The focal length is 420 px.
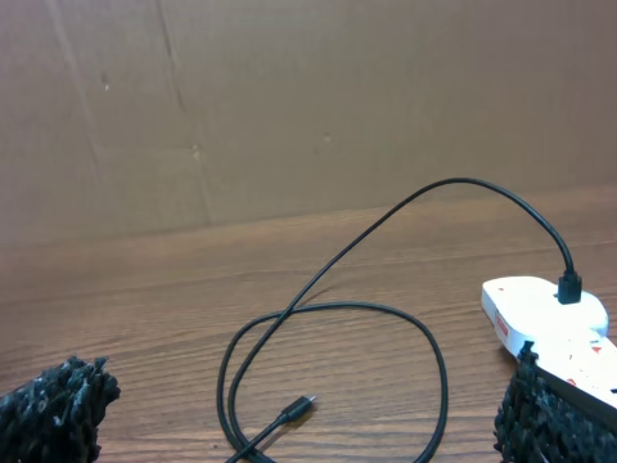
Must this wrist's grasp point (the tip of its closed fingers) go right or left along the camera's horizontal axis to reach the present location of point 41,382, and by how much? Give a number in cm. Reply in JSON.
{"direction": "left", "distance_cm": 5.0}

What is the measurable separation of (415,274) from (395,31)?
315 mm

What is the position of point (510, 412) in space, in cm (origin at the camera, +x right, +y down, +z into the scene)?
(4.6, 4.1, 9.4)

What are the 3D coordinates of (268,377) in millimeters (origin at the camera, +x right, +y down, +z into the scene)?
(-34, 122, 347)

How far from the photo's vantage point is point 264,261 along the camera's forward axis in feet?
1.72

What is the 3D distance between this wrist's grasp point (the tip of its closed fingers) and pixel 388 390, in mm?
250

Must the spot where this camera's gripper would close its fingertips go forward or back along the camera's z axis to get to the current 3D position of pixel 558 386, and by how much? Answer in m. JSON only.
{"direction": "back", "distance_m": 0.017}

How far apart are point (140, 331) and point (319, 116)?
1.175ft

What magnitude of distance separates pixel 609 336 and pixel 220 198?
0.50 m

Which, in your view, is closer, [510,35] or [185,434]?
[185,434]

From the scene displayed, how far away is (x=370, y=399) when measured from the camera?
12.42 inches

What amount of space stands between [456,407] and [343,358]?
0.319 ft

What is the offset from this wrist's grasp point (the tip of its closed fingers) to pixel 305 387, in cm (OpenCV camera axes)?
(-0.2, 9.0, 23.8)

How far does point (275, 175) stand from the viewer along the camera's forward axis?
2.026ft

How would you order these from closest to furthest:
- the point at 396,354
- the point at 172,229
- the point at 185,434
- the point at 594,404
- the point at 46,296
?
the point at 594,404, the point at 185,434, the point at 396,354, the point at 46,296, the point at 172,229

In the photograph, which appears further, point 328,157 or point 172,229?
point 172,229

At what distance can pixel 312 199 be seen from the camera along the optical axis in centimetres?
63.3

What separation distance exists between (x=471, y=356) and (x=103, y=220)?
0.56m

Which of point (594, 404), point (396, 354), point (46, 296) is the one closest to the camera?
point (594, 404)

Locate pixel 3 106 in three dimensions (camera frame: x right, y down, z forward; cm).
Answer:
(-43.1, -17.7, 58.1)

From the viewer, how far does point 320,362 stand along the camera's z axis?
0.36 m

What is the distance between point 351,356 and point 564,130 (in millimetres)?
471

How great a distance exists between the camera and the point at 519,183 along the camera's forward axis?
61.9 centimetres

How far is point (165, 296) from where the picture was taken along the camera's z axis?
482mm

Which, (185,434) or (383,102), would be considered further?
(383,102)

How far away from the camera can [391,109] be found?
1.892ft

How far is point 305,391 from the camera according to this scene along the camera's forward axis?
33.0 cm
